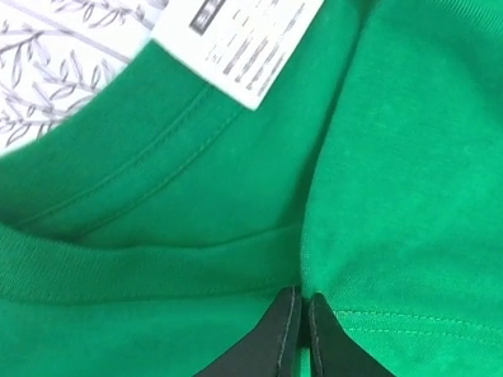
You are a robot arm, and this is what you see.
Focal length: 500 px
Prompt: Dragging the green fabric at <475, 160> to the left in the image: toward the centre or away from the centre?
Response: Toward the centre

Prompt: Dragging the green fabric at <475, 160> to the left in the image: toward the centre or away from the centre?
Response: Toward the centre

